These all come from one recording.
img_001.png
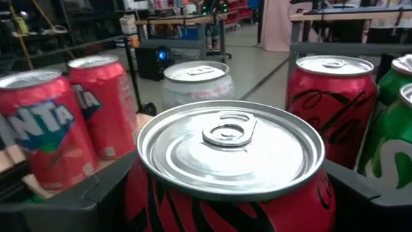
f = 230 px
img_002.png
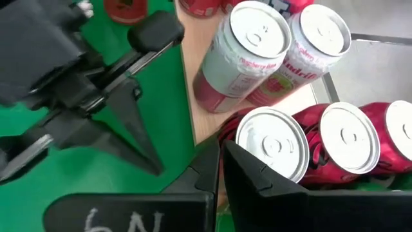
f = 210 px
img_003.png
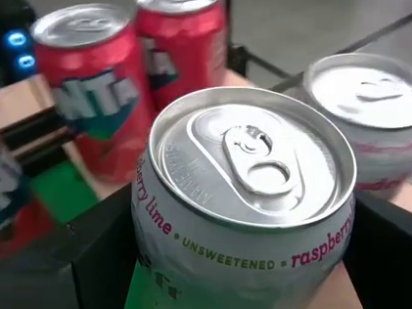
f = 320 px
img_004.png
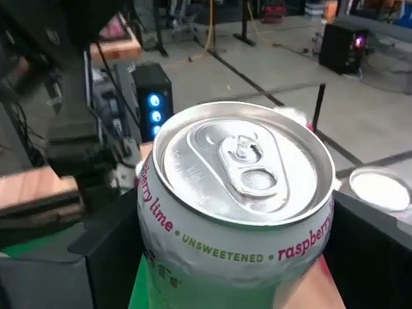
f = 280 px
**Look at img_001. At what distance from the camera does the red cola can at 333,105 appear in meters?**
0.165 metres.

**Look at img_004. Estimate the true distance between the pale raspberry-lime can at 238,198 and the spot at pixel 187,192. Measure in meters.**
0.014 metres.

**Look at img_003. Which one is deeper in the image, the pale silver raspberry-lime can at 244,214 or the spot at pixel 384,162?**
The spot at pixel 384,162.

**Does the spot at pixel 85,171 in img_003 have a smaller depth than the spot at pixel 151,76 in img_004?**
Yes.

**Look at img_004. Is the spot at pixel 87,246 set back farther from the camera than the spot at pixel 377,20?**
No.

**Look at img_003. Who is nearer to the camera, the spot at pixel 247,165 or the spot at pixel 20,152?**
The spot at pixel 247,165.

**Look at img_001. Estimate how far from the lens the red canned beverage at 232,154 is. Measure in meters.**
0.070 metres.

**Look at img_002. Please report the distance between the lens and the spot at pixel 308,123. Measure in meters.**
0.162 metres.

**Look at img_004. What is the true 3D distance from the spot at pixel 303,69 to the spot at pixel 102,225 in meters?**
3.509 metres.

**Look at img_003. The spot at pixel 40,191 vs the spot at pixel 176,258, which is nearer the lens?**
The spot at pixel 176,258.

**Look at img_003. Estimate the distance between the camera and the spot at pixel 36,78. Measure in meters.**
0.444 metres.

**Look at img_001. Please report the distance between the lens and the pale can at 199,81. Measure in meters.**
0.174 metres.

